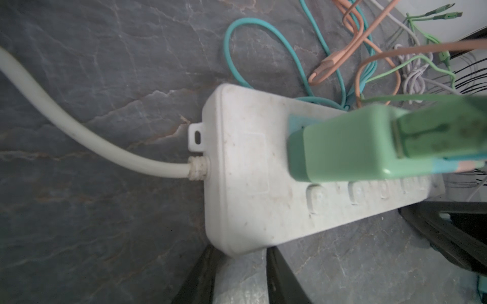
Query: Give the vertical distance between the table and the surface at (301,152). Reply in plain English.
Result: Measured up from the table, the surface at (301,152) is at 42 millimeters.
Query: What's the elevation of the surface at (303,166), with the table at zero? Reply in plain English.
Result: The surface at (303,166) is 42 millimeters above the table.
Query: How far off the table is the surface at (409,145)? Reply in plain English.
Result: Relative to the table, the height of the surface at (409,145) is 80 millimeters.
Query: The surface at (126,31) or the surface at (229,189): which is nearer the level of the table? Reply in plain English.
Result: Of the surface at (126,31) and the surface at (229,189), the surface at (126,31) is lower.
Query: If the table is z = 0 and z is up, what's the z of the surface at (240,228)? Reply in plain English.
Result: The surface at (240,228) is 30 millimeters above the table.
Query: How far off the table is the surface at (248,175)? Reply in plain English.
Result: Measured up from the table, the surface at (248,175) is at 31 millimeters.
